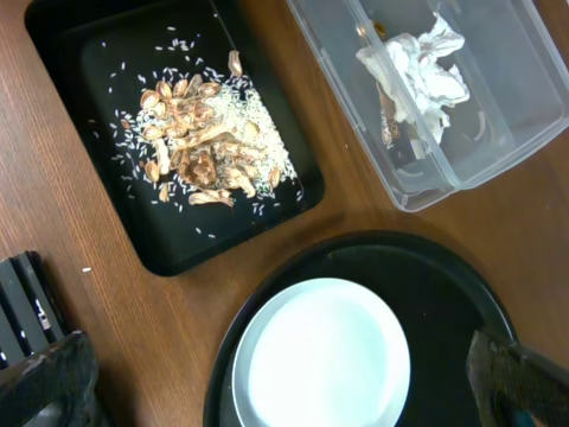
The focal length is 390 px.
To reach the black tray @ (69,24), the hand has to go left.
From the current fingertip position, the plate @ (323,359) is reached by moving 3.8 centimetres right, 23.7 centimetres down and 22.0 centimetres forward.
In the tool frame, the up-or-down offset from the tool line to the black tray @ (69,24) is 7.5 centimetres up.
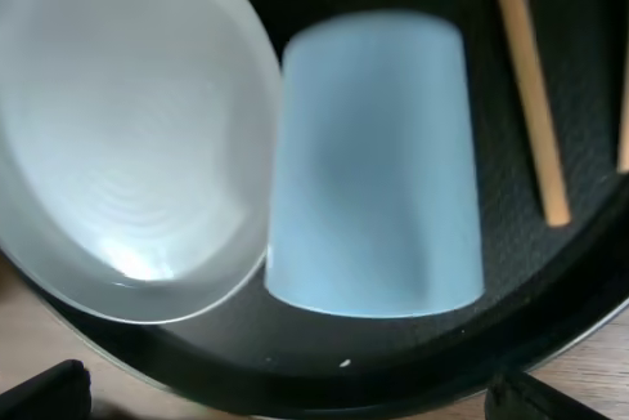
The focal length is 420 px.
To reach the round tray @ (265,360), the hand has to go left.
